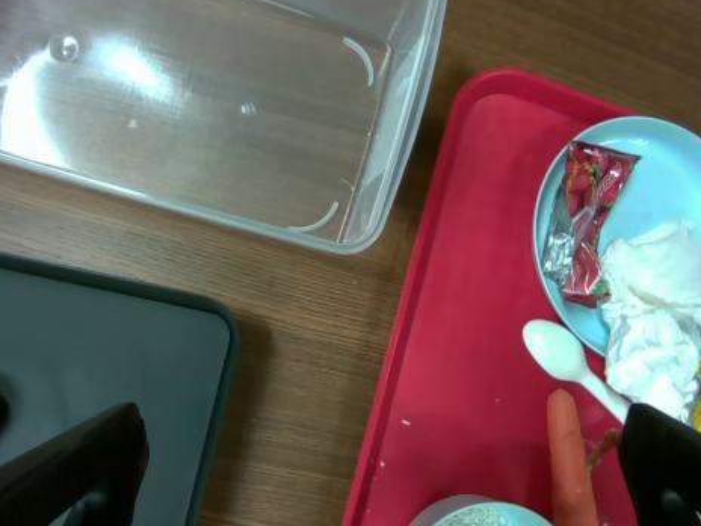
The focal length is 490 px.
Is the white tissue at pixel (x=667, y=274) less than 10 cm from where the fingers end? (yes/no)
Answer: no
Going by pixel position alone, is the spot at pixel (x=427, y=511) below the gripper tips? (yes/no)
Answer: Yes.
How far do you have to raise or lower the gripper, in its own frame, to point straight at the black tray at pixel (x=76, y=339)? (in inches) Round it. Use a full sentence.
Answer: The gripper's vertical error to the black tray at pixel (x=76, y=339), expressed in its own frame, is 4 in down.
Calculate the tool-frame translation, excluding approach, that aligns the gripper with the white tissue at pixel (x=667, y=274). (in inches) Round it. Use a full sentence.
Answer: The alignment correction needed for the white tissue at pixel (x=667, y=274) in the gripper frame is 7 in right and 3 in down.
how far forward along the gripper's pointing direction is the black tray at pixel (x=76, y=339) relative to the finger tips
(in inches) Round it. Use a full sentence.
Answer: Along the tool axis, the black tray at pixel (x=76, y=339) sits beyond the tool tip by 7 in.
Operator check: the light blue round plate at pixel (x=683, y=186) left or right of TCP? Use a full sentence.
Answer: Measured against the claw, the light blue round plate at pixel (x=683, y=186) lies right.
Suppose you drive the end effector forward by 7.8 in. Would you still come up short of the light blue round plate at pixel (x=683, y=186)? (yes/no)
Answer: yes
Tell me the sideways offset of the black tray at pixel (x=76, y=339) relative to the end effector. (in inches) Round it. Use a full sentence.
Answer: The arm's lateral step to align the jaws with the black tray at pixel (x=76, y=339) is 7 in left.
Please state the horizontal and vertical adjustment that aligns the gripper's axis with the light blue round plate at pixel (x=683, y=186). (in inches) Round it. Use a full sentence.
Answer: In gripper coordinates, pointing the fingers straight at the light blue round plate at pixel (x=683, y=186) calls for a shift of 9 in right and 2 in down.
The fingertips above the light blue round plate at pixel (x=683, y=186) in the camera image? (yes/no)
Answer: No.
